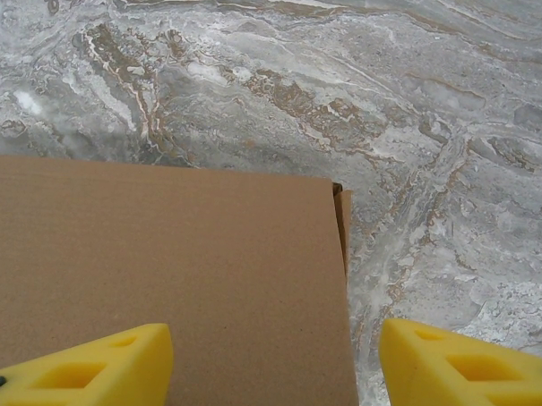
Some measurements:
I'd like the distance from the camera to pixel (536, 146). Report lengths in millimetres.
approx. 276 millimeters
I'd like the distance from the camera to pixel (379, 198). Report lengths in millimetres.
approx. 270 millimeters
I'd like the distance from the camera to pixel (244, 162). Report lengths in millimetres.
approx. 282 millimeters
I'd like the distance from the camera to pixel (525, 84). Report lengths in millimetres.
approx. 289 millimeters
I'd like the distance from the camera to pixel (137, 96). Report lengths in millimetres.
approx. 300 millimeters
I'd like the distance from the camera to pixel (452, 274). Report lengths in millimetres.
approx. 254 millimeters
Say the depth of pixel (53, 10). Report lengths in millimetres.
approx. 327 millimeters
